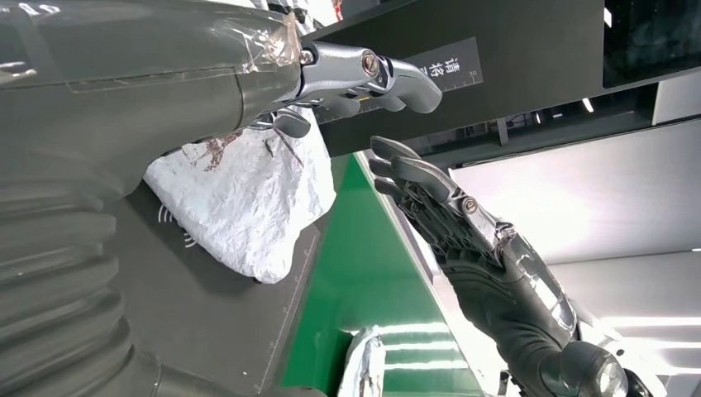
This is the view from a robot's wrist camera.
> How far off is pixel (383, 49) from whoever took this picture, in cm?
31.9 cm.
